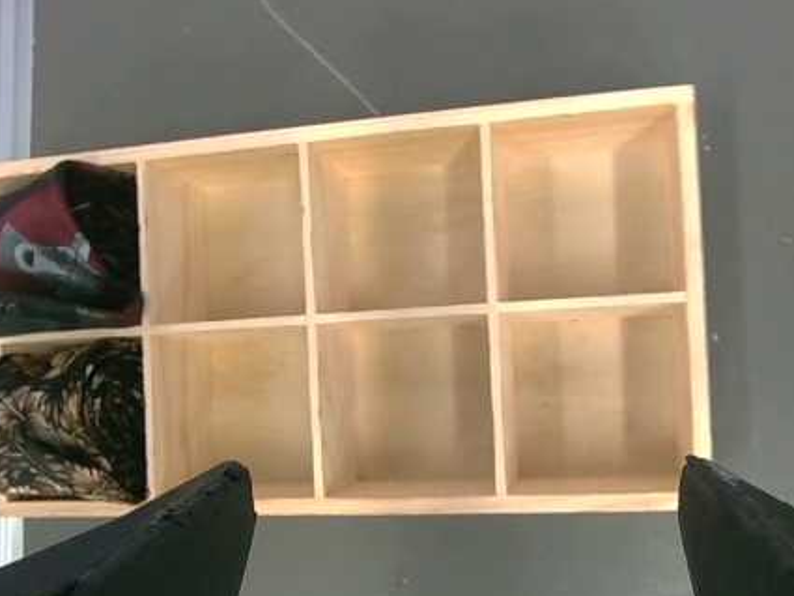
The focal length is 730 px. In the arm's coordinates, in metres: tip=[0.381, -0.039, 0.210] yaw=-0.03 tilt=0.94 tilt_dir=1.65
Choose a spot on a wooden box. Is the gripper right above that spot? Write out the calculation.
Wooden box: at (430, 311)
Going straight down, the gripper lands at: (532, 450)
Offset right in the picture ~ -0.036 m
Offset up in the picture ~ 0.056 m
Picture right, in the arm's axes = (cos(yaw), sin(yaw)) = (cos(-0.03), sin(-0.03)) = (1.000, -0.030)
Picture up, in the arm's axes = (-sin(yaw), cos(yaw)) = (0.030, 1.000)
Move = offset right * picture right + offset up * picture up = -0.036 * (1.000, -0.030) + 0.056 * (0.030, 1.000) = (-0.034, 0.057) m
New position = tip + move = (0.381, -0.039) + (-0.034, 0.057) = (0.347, 0.018) m
Length of the move = sqrt((-0.034)**2 + 0.057**2) = 0.066 m
Lined up (within 0.02 m)? 0.066 >= 0.02, so no
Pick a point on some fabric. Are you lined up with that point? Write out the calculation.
Fabric: at (56, 419)
Going straight down, the gripper lands at: (532, 450)
Offset right in the picture ~ -0.184 m
Offset up in the picture ~ 0.013 m
Picture right, in the arm's axes = (cos(yaw), sin(yaw)) = (cos(-0.03), sin(-0.03)) = (1.000, -0.030)
Picture up, in the arm's axes = (-sin(yaw), cos(yaw)) = (0.030, 1.000)
Move = offset right * picture right + offset up * picture up = -0.184 * (1.000, -0.030) + 0.013 * (0.030, 1.000) = (-0.184, 0.019) m
New position = tip + move = (0.381, -0.039) + (-0.184, 0.019) = (0.197, -0.020) m
Length of the move = sqrt((-0.184)**2 + 0.019**2) = 0.185 m
Lined up (within 0.02 m)? 0.185 >= 0.02, so no
